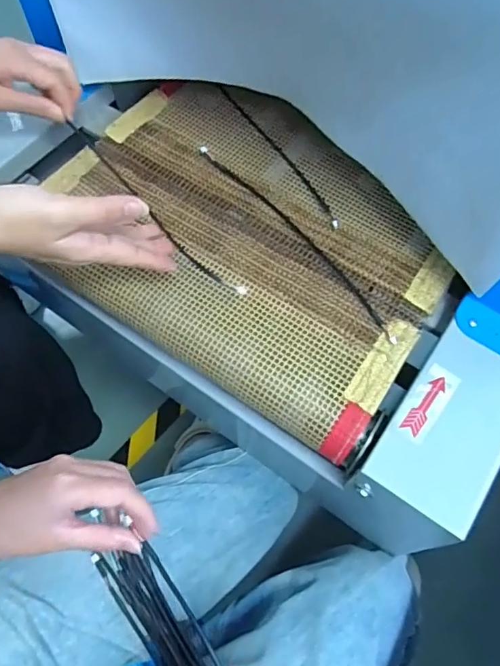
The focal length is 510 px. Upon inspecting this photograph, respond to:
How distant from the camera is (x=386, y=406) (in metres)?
0.417

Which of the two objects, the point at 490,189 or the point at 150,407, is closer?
the point at 490,189

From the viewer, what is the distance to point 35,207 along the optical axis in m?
0.339

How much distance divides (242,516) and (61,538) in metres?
0.222

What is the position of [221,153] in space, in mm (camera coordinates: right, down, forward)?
(-30, -192, 543)

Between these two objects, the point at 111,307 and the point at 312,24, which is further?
the point at 111,307

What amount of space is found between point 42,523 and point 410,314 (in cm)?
33.8

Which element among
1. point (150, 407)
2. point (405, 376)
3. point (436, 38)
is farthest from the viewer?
point (150, 407)

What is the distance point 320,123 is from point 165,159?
0.544 feet

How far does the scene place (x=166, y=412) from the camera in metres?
1.024

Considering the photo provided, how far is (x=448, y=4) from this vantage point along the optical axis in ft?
1.026

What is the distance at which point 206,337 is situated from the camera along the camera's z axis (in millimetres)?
456

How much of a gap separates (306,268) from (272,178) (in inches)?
4.68

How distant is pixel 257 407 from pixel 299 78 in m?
0.305

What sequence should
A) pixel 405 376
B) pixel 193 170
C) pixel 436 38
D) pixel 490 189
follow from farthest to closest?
pixel 193 170 → pixel 405 376 → pixel 490 189 → pixel 436 38

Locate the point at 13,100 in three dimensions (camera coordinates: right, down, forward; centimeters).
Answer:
(-22.3, -22.0, 47.8)

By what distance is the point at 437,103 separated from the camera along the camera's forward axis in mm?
381

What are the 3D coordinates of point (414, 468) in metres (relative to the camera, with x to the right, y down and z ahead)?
(0.125, 0.103, 0.385)

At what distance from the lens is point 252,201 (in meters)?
0.512

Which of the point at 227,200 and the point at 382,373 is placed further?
the point at 227,200

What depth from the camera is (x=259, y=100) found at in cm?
53.2

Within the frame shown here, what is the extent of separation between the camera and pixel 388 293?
46.8cm

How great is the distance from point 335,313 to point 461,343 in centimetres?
11.0
